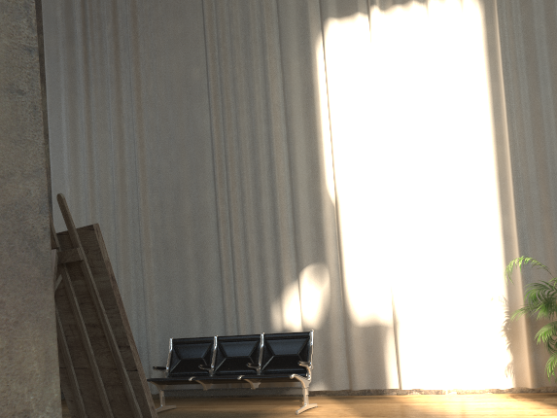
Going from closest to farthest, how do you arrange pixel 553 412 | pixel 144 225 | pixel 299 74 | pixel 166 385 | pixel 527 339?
pixel 553 412 → pixel 527 339 → pixel 166 385 → pixel 299 74 → pixel 144 225

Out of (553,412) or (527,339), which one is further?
(527,339)

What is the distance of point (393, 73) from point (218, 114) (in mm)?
2252

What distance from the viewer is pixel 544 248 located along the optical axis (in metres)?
9.20

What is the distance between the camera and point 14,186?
2717 mm

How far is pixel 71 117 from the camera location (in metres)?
11.7

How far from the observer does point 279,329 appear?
10.3 meters

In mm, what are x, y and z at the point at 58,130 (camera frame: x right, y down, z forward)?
(-3053, -1085, 11806)

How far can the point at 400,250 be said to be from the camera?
385 inches

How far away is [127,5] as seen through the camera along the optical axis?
1140cm

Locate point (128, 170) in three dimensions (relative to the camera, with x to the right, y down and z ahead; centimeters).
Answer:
(-200, -51, 1137)

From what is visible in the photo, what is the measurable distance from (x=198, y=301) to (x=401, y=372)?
2759 mm

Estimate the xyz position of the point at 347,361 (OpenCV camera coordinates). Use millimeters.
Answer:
(809, 1788, 9997)

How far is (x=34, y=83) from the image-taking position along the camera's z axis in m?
2.88

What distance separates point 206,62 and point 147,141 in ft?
4.22

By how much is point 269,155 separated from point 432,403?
3561 millimetres

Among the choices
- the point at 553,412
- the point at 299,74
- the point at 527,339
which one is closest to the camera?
the point at 553,412

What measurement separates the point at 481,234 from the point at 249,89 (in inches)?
132

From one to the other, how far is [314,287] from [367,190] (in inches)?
51.4

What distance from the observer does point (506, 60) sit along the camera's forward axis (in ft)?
31.1

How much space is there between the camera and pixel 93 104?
37.9ft

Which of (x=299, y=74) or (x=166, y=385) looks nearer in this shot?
(x=166, y=385)

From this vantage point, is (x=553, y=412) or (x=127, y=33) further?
(x=127, y=33)
